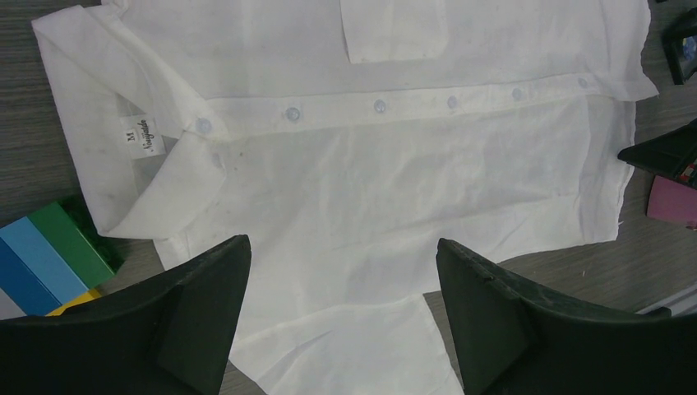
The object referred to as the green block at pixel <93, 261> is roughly 2.5 inches long.
